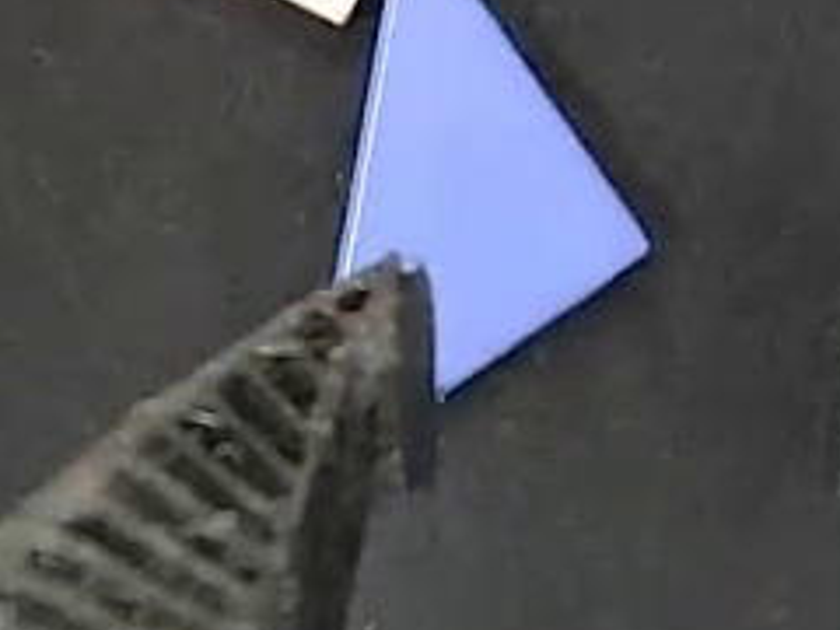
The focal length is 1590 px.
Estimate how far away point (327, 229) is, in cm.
18.4
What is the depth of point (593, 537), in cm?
18.7
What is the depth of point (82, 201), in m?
0.182
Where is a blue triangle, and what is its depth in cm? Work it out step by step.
Position in the image: (474, 176)
Edge pixels: (352, 205), (533, 79)
Apparent span = √((533 - 352)² + (205 - 79)²) = 221 px
True span ≈ 2.5 cm
Depth = focal length · true span / apparent span = 1590 · 2.5 / 221 = 18.0 cm
